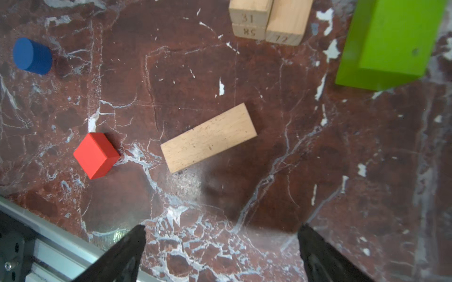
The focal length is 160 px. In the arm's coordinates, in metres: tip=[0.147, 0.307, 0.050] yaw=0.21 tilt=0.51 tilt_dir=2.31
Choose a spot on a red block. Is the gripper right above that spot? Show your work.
Red block: at (96, 155)
Going straight down, the gripper lands at: (232, 203)
Error right in the picture ≈ -0.123 m
Error up in the picture ≈ 0.037 m
Picture right, in the arm's axes = (cos(yaw), sin(yaw)) = (cos(0.21), sin(0.21)) = (0.978, 0.208)
Picture up, in the arm's axes = (-sin(yaw), cos(yaw)) = (-0.208, 0.978)
Move = error right × picture right + error up × picture up = -0.123 × (0.978, 0.208) + 0.037 × (-0.208, 0.978) = (-0.128, 0.011) m
Goal = tip + move = (0.147, 0.307) + (-0.128, 0.011) = (0.019, 0.318) m
Length of the move = √((-0.128)² + 0.011²) = 0.128 m
Lined up (within 0.02 m)? 0.128 ≥ 0.02, so no
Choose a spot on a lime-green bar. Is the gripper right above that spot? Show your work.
Lime-green bar: at (393, 31)
Going straight down, the gripper lands at: (232, 203)
Error right in the picture ≈ 0.091 m
Error up in the picture ≈ 0.104 m
Picture right, in the arm's axes = (cos(yaw), sin(yaw)) = (cos(0.21), sin(0.21)) = (0.978, 0.208)
Picture up, in the arm's axes = (-sin(yaw), cos(yaw)) = (-0.208, 0.978)
Move = error right × picture right + error up × picture up = 0.091 × (0.978, 0.208) + 0.104 × (-0.208, 0.978) = (0.067, 0.121) m
Goal = tip + move = (0.147, 0.307) + (0.067, 0.121) = (0.214, 0.428) m
Length of the move = √(0.067² + 0.121²) = 0.138 m
Lined up (within 0.02 m)? 0.138 ≥ 0.02, so no
